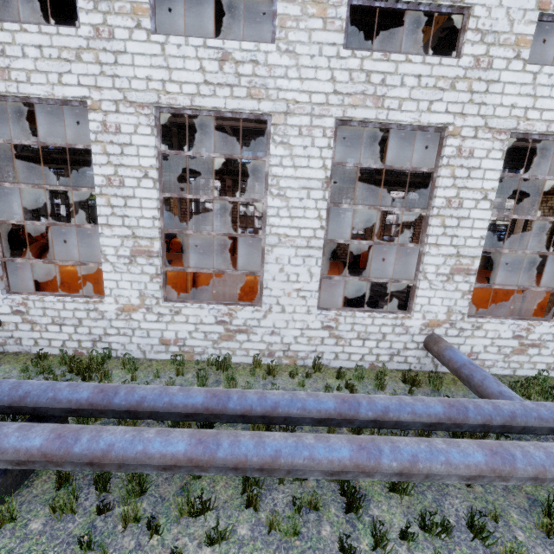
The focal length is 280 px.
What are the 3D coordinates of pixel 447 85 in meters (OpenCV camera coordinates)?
(4.19, -4.70, 6.79)

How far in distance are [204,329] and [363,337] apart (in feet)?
15.6

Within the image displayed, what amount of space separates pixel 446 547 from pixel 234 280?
29.1 feet

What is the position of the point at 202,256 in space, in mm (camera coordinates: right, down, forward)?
(-3073, -835, 11367)

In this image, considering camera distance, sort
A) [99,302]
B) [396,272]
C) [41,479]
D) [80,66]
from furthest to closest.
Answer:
[396,272]
[99,302]
[80,66]
[41,479]

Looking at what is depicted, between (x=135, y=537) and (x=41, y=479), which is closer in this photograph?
(x=135, y=537)

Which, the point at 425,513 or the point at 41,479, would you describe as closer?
the point at 425,513

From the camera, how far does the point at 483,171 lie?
23.9ft

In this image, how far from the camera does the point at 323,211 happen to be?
747cm

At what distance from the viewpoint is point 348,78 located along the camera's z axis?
265 inches

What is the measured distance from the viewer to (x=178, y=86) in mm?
6703

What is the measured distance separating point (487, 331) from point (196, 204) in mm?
23972

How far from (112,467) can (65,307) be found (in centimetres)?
586

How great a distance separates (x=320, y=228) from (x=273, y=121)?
293 centimetres

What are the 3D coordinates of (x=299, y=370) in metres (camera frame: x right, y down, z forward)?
(0.66, 2.79, 8.31)

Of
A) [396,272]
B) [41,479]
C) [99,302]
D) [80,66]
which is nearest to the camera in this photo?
[41,479]

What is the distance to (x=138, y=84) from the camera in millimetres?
6680

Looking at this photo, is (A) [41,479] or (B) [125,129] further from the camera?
(B) [125,129]

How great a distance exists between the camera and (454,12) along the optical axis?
6.52 metres

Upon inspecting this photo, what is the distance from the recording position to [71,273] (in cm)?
1068

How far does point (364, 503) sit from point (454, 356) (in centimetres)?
443

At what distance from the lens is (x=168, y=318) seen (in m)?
8.12

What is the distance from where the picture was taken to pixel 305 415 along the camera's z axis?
16.3ft
